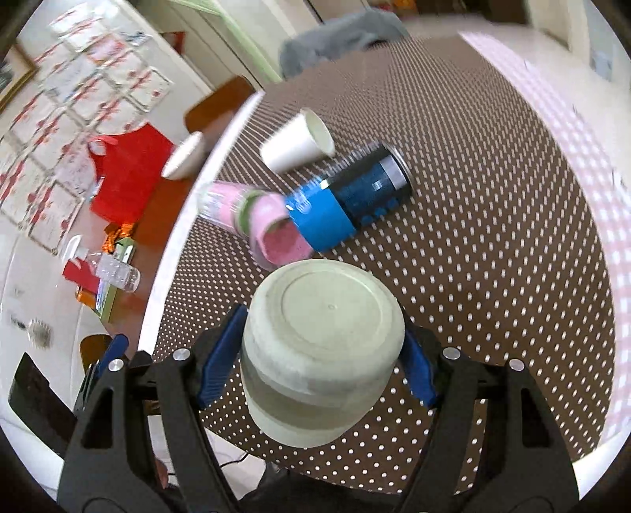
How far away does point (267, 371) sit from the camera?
0.081 m

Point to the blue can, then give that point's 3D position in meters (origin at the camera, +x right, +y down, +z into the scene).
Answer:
(355, 201), at (0.033, -0.036, 0.200)

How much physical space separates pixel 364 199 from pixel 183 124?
1.366 metres

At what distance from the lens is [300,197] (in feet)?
0.703

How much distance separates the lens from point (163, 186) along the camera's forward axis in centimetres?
70.7

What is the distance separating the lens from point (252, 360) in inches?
3.38

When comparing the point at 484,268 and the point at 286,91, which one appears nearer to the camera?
the point at 484,268

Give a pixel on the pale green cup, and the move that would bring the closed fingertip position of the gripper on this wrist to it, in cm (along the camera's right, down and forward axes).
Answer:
(323, 336), offset (0.2, -0.3, -4.3)

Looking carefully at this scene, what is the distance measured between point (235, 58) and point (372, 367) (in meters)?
2.494

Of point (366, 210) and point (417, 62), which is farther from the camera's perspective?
point (417, 62)

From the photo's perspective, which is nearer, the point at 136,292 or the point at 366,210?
the point at 366,210

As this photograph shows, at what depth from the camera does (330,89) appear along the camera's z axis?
1.443 ft

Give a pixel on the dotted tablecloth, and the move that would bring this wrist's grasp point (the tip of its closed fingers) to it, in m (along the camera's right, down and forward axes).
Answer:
(493, 257), offset (0.148, -0.026, 0.037)

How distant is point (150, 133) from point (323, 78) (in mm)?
737

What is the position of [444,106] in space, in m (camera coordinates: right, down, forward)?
(0.180, -0.194, 0.269)

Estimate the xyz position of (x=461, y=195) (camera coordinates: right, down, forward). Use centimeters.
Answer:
(14.1, -4.8, 20.5)

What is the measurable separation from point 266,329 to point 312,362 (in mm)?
21

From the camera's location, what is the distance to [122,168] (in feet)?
2.140

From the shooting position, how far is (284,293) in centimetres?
10.0

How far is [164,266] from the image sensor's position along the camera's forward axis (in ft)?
1.378
